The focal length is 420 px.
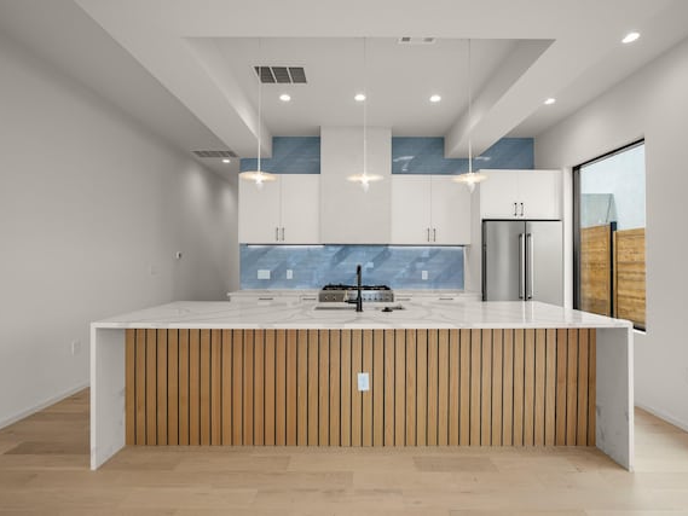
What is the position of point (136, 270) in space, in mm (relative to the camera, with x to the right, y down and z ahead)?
(-2489, 144, 5019)

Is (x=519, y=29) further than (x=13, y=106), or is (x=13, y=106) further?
(x=13, y=106)

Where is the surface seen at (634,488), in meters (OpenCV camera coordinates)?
(1.57, 1.25, 2.27)

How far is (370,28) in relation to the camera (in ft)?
8.07

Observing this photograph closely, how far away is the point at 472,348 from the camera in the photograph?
2802 millimetres

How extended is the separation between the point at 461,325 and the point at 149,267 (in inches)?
169

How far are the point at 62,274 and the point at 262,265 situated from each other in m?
2.35

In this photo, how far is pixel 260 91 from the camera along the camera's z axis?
409 cm

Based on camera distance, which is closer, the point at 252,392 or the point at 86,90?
the point at 252,392

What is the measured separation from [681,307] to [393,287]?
3.07m

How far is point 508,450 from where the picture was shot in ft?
8.97

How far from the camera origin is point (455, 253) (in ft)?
18.3

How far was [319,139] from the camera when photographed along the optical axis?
5.59 metres

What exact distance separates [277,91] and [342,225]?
1752 mm

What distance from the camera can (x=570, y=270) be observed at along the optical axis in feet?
16.2

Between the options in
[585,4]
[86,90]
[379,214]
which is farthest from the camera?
[379,214]

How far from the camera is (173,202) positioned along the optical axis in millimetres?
6073

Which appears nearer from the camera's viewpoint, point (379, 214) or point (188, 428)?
point (188, 428)

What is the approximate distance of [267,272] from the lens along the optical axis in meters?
5.62

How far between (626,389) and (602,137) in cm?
273

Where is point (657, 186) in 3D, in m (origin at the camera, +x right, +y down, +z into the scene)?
(2.55, -0.58, 3.42)

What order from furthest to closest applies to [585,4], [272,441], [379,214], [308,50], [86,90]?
[379,214] > [86,90] > [308,50] > [272,441] > [585,4]

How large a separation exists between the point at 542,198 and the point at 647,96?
1580 mm
